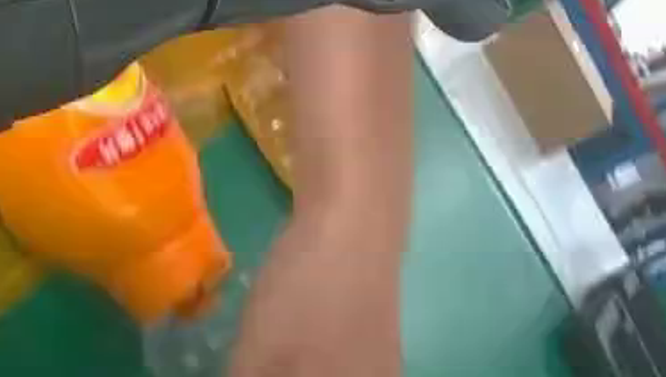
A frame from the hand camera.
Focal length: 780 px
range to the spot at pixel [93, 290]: 321 millimetres
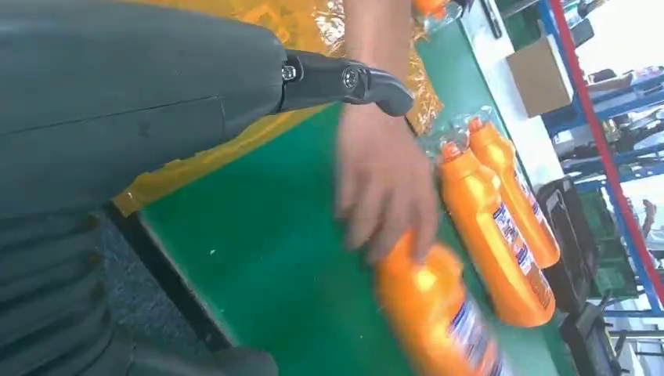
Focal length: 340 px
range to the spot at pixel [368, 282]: 313 millimetres
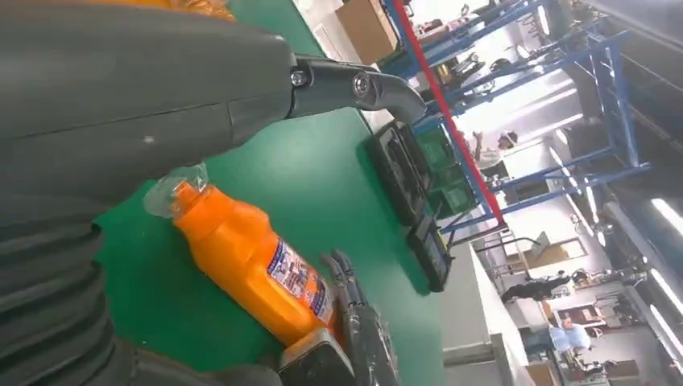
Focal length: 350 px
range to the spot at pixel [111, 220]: 270 millimetres
